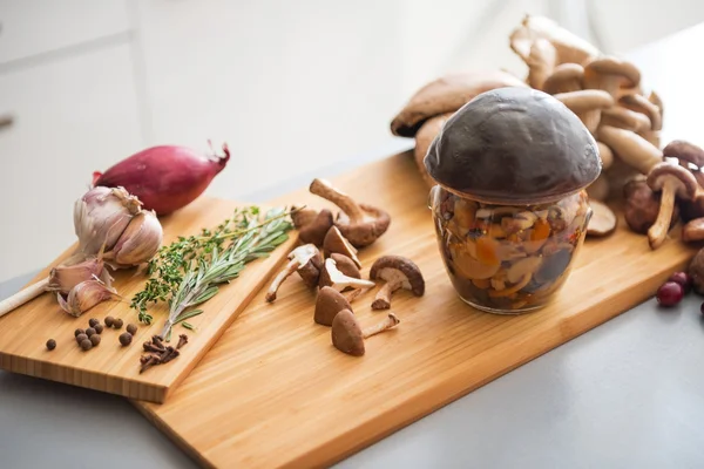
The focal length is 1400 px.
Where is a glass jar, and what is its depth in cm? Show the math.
Location: (508, 247)
Edges: (439, 246), (579, 249)
Size in the image = √((579 - 439)² + (249 - 246)²) = 140 px
True size ≈ 8.9 cm
Distance = focal length × true size / size in the image = 1400 × 8.9 / 140 = 89.0 cm
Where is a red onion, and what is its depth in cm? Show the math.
Location: (164, 176)
Edges: (93, 183), (224, 167)
Size in the image = √((224 - 93)² + (183 - 167)²) = 132 px
True size ≈ 9.9 cm
Distance = focal length × true size / size in the image = 1400 × 9.9 / 132 = 105.0 cm
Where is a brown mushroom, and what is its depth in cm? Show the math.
Location: (447, 97)
Edges: (391, 122), (506, 72)
Size in the image = √((506 - 391)² + (122 - 72)²) = 125 px
True size ≈ 9.5 cm
Distance = focal length × true size / size in the image = 1400 × 9.5 / 125 = 106.4 cm
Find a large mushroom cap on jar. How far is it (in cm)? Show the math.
Location: (514, 148)
Edges: (430, 148), (596, 150)
Size in the image = √((596 - 430)² + (150 - 148)²) = 166 px
True size ≈ 10.3 cm
Distance = focal length × true size / size in the image = 1400 × 10.3 / 166 = 86.9 cm
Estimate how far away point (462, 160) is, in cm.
86.7
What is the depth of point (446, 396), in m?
0.856
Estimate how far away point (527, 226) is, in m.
0.873
